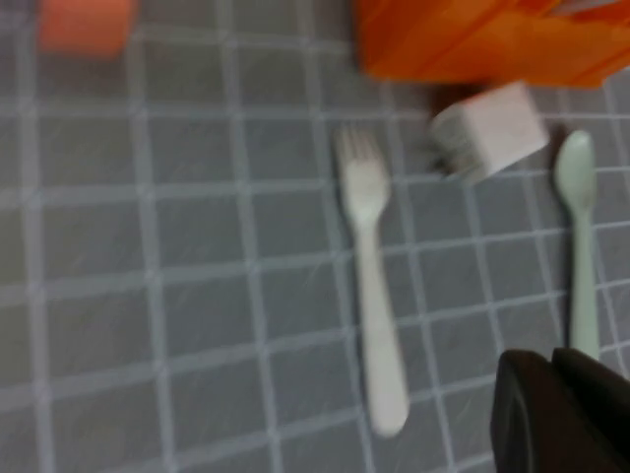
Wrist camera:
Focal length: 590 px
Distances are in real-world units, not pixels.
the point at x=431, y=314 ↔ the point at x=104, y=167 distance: 19 cm
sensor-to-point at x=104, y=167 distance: 29 cm
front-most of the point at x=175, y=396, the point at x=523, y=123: the point at x=175, y=396
